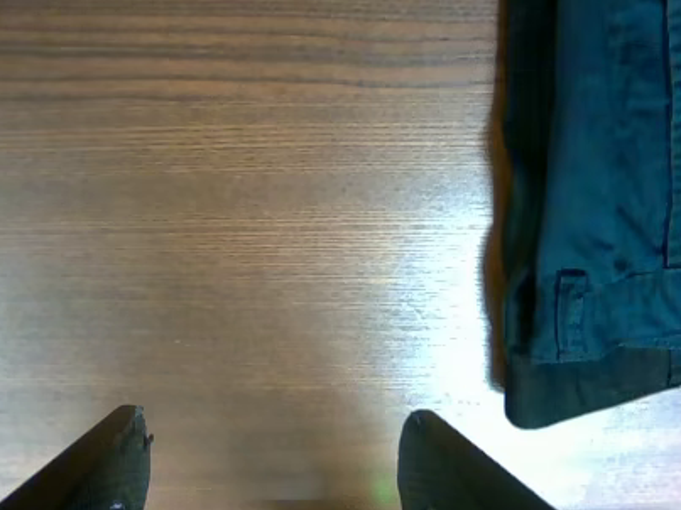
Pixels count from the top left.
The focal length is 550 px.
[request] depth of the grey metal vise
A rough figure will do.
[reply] not in the image
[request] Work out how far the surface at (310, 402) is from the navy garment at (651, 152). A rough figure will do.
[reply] around 223 mm
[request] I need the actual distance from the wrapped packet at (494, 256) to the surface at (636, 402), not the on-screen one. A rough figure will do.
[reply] wrapped packet not found
